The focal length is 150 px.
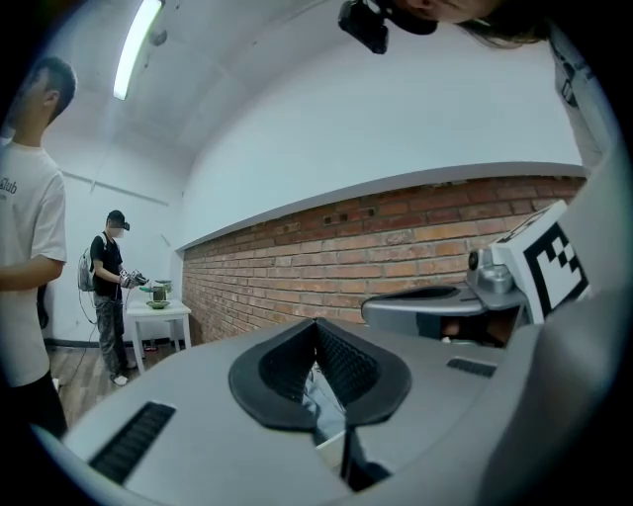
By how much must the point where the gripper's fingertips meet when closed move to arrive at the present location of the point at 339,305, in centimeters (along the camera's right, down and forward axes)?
(9.1, 17.5, 46.8)

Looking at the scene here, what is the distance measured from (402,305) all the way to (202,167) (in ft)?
7.76

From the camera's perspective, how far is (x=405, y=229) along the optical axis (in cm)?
49.6

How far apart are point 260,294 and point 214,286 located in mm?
652

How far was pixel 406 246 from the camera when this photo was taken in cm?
48.8

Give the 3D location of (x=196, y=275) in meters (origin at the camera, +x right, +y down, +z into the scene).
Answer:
(-1.348, 0.290, 1.419)

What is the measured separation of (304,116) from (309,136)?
209mm

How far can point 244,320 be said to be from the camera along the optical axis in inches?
34.05

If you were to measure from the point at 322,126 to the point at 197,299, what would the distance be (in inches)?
74.78

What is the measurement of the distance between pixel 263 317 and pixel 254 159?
0.96 meters

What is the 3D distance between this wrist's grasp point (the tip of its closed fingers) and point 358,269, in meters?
0.48

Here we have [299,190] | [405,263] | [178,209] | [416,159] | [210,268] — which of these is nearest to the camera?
[416,159]

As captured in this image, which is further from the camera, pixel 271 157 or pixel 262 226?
pixel 262 226

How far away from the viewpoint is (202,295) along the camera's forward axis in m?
1.27

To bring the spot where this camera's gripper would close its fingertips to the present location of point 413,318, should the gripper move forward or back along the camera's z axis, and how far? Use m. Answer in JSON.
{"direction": "back", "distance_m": 0.027}

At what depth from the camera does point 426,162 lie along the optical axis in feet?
1.16

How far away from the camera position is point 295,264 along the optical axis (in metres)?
0.72

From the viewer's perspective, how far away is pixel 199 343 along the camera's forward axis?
124.9 cm

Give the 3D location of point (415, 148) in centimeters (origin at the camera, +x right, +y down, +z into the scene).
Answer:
(32.4, -32.6, 37.1)

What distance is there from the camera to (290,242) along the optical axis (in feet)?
2.49

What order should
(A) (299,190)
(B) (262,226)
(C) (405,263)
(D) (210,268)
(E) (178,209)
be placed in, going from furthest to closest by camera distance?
1. (E) (178,209)
2. (D) (210,268)
3. (B) (262,226)
4. (A) (299,190)
5. (C) (405,263)

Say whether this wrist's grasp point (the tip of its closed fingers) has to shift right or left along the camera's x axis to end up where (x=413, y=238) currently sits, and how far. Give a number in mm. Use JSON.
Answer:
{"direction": "right", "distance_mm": 345}

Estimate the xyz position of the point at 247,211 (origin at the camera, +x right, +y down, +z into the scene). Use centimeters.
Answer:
(-36.5, -20.5, 75.5)

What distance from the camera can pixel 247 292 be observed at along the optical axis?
88.4 centimetres

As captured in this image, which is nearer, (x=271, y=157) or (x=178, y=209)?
(x=271, y=157)

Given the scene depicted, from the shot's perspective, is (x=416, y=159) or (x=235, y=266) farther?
(x=235, y=266)

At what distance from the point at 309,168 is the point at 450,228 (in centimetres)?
58.7
